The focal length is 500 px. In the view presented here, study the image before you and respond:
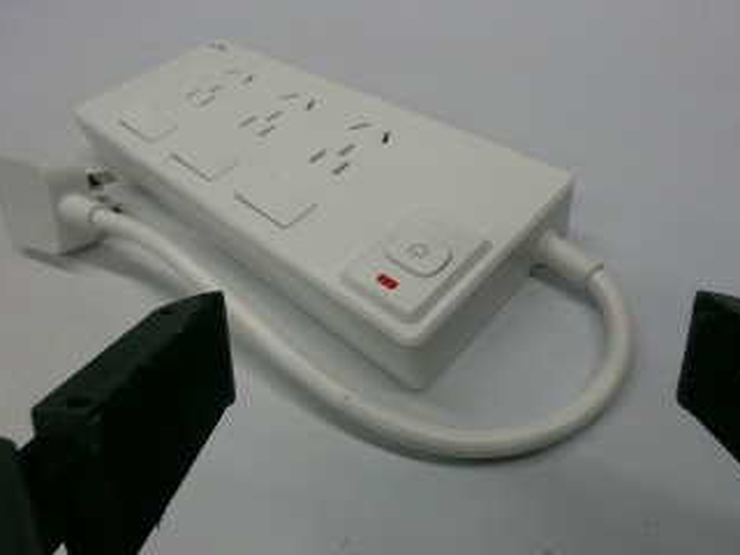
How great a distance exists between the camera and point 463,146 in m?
0.179

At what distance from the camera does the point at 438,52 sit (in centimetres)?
28.2

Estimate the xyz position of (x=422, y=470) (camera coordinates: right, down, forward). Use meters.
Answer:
(0.014, 0.051, 0.132)

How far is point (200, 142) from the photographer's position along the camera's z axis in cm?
20.5

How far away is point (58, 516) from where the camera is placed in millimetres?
62

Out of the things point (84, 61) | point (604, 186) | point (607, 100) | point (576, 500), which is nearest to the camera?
point (576, 500)

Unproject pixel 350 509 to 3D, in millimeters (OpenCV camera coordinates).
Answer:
(-5, 59, 129)

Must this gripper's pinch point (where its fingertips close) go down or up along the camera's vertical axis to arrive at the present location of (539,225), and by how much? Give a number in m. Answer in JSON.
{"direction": "up", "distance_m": 0.023}

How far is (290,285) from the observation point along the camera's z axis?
16.6 cm

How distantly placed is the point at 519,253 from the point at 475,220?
0.017 metres

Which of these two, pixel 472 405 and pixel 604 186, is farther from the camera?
pixel 604 186

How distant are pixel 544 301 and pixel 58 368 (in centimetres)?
16.2

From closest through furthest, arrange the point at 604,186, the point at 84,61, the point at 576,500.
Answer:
the point at 576,500 < the point at 604,186 < the point at 84,61

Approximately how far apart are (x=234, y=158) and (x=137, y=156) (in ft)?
0.146

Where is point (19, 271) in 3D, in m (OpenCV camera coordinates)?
(-0.138, -0.002, 0.209)

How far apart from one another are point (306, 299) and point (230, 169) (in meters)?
0.063

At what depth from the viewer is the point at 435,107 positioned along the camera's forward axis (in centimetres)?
24.4

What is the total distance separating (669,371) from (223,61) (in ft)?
0.778

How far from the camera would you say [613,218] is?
0.588 ft

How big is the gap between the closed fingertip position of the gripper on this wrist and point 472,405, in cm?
4.5

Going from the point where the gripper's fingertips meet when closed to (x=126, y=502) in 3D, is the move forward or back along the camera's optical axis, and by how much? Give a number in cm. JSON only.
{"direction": "back", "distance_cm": 4.5}

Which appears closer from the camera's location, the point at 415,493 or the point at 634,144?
the point at 415,493

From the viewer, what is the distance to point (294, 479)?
0.447 ft

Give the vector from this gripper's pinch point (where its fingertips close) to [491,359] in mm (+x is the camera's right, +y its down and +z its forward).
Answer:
(20, 19, 39)

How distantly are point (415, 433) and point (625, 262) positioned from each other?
0.310 ft

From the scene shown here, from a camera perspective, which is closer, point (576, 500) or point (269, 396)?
point (576, 500)

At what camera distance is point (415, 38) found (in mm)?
297
